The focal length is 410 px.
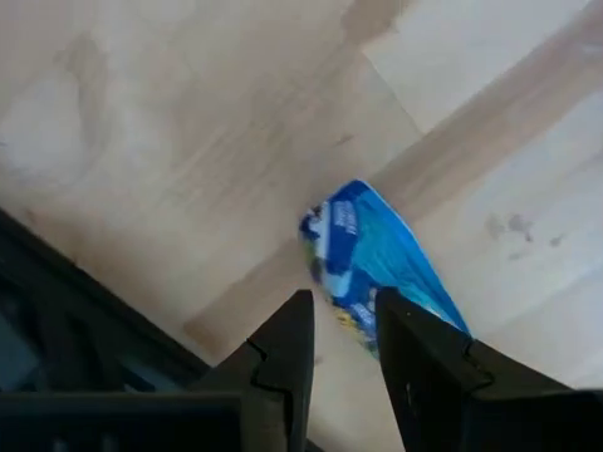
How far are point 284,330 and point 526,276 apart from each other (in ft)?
0.453

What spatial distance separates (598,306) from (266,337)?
0.179 metres

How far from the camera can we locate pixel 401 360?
8.4 centimetres

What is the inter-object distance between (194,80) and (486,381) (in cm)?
12.0

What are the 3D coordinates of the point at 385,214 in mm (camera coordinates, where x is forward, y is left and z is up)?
(152, -31, 4)

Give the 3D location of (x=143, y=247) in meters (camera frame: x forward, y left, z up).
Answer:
(0.160, 0.062, -0.009)

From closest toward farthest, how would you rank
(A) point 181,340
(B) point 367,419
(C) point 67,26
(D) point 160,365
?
1. (C) point 67,26
2. (D) point 160,365
3. (A) point 181,340
4. (B) point 367,419

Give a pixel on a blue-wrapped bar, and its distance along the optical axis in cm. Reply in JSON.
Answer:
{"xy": [382, 269], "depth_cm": 15.2}

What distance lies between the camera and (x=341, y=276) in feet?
0.493

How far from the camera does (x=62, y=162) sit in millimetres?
144

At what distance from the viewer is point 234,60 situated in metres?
0.131

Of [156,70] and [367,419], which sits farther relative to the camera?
[367,419]

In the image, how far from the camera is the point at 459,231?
0.163 metres

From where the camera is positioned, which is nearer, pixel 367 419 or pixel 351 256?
pixel 351 256

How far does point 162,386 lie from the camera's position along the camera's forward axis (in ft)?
0.512

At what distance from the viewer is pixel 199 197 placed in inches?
5.97

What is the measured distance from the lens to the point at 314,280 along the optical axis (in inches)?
6.71
